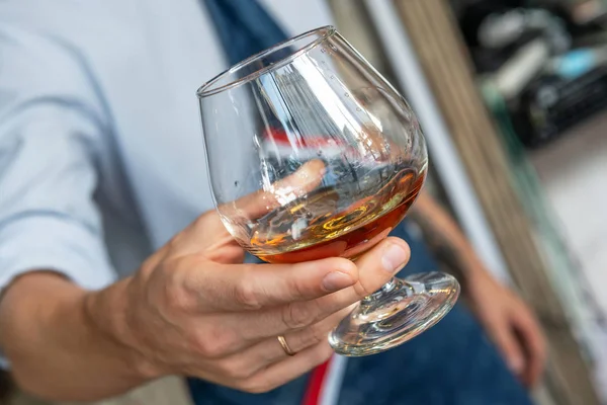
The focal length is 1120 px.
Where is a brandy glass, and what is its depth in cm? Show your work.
Location: (322, 172)
Edge pixels: (258, 54), (407, 339)
Size in pixels = sqrt((407 - 258)^2 + (339 - 54)^2) = 322 px
Physical size ≈ 12.3 cm
Distance from the camera = focal length * physical size / size in pixels = 1120 * 12.3 / 322 = 42.8 cm
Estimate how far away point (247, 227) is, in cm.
43.4
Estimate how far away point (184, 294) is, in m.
0.439
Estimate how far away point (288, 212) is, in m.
0.436
